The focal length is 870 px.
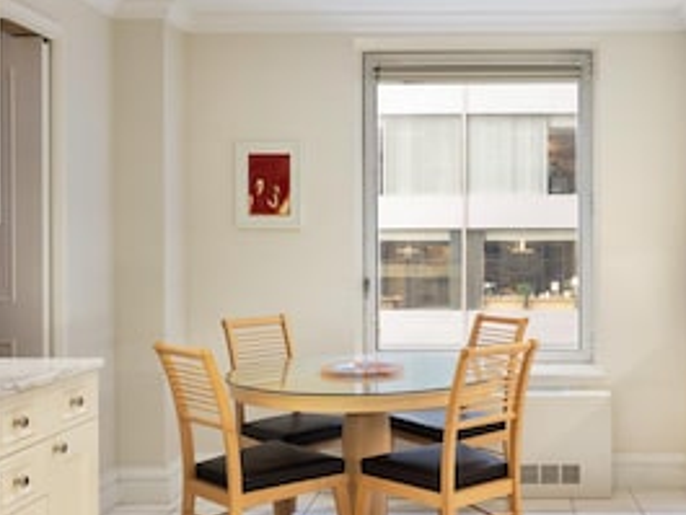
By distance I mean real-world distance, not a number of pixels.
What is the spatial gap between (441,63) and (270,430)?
7.17 feet

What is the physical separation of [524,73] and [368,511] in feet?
8.14

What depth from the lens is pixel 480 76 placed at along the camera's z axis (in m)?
4.69

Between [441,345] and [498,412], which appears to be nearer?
[498,412]

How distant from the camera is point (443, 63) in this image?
4.70 m

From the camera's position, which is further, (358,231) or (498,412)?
(358,231)

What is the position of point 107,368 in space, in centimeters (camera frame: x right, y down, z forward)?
(-112, 55, 449)

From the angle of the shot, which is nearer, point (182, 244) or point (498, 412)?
point (498, 412)

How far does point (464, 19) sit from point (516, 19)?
0.87 feet

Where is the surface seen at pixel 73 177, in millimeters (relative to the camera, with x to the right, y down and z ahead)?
(-1167, -349, 4164)

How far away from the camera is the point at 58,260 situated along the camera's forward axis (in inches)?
159

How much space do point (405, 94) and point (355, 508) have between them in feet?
7.93

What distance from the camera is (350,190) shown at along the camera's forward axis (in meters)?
4.68

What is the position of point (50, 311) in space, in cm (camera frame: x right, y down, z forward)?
(-123, 24, 402)

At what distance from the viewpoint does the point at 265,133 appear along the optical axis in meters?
4.76

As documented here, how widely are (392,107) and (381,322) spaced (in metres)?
1.17

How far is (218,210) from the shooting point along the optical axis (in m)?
4.78

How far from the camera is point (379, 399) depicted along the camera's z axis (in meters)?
3.10

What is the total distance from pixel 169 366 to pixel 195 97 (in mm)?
2022

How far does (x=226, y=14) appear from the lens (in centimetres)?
471

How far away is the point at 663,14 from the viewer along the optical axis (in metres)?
4.33
